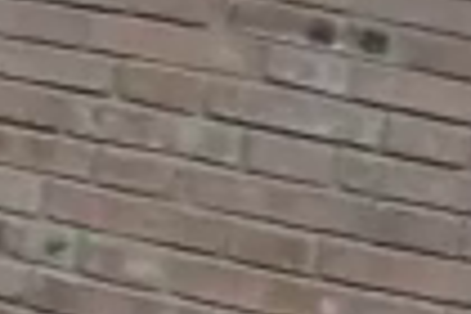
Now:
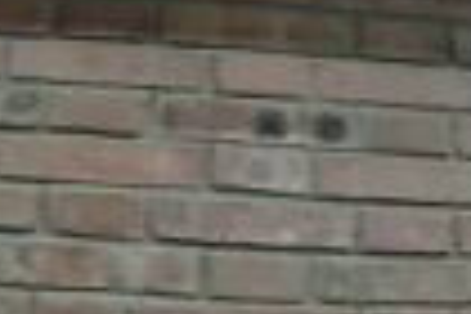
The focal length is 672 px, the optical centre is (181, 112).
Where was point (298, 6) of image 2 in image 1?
out of view
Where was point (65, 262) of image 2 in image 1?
[130, 124]
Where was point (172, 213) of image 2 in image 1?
[225, 95]
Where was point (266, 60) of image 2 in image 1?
out of view
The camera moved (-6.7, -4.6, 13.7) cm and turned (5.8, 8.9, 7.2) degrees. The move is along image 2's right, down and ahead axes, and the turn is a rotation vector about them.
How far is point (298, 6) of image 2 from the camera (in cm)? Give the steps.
Same point in image 1: out of view, so can't triangulate
Estimated depth ≈ 83.3 cm
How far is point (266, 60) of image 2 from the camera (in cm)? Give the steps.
Same point in image 1: out of view, so can't triangulate
Estimated depth ≈ 81.4 cm
